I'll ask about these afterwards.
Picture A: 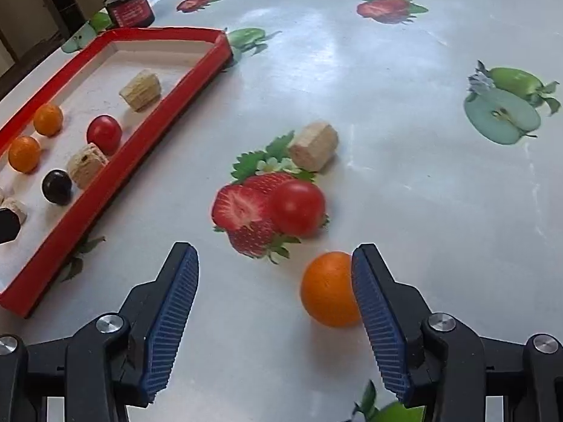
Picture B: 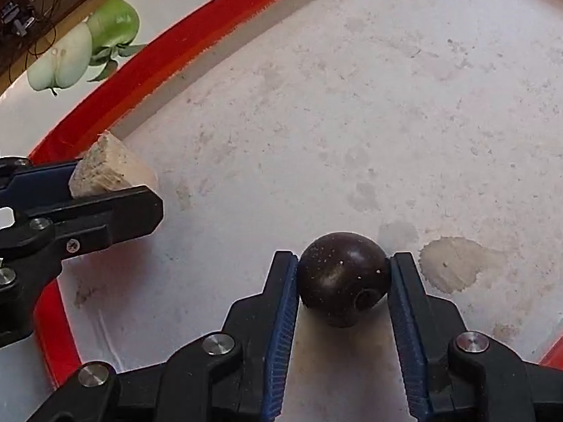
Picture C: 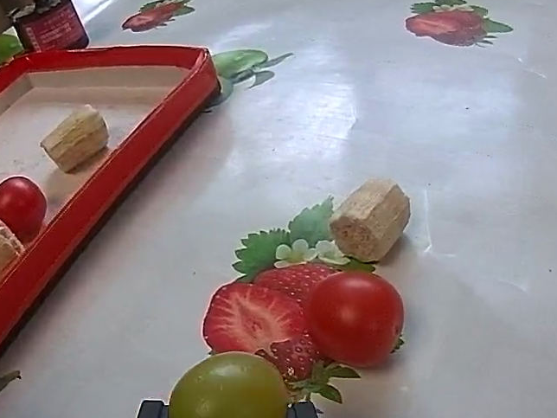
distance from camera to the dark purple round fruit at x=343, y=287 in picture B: 11.0 cm.
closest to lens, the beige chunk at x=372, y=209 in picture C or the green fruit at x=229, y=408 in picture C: The green fruit.
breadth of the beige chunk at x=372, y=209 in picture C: 3.4 cm.
